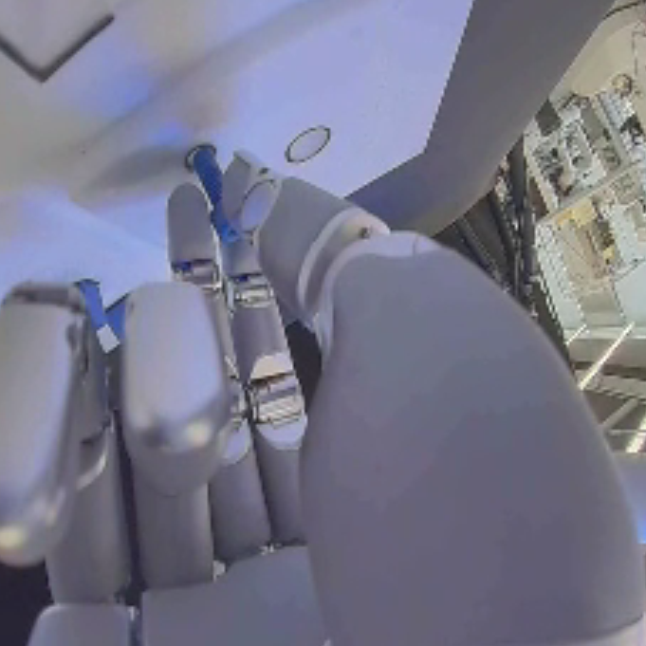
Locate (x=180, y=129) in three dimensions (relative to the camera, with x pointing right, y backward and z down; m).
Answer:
(-0.047, -0.116, -0.051)

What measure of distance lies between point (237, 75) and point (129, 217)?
6.6cm

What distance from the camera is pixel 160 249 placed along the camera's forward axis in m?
0.176

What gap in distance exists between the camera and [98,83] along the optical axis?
0.084 metres

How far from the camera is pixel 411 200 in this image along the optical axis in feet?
1.230

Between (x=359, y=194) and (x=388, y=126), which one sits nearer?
(x=388, y=126)

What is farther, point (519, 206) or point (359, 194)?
point (519, 206)

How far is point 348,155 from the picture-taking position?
20.7cm

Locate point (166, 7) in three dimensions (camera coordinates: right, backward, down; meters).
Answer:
(-0.038, -0.076, -0.060)

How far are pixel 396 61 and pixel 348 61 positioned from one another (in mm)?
29

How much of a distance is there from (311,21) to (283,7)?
0.014 metres

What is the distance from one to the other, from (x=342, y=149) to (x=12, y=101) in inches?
6.04

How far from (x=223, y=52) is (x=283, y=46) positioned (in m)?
0.020

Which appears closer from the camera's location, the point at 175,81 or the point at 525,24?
the point at 175,81

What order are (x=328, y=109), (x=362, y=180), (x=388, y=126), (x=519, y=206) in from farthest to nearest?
(x=519, y=206) > (x=362, y=180) > (x=388, y=126) > (x=328, y=109)

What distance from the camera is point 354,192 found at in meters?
0.261

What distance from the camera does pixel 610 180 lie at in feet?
8.384

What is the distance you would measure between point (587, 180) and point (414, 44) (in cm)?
349.6

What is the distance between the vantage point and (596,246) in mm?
2862

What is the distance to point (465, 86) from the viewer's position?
8.09 inches

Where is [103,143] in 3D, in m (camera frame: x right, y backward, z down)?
(-0.068, -0.103, -0.044)

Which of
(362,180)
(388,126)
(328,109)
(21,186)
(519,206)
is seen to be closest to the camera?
(21,186)

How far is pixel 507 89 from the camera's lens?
241 mm
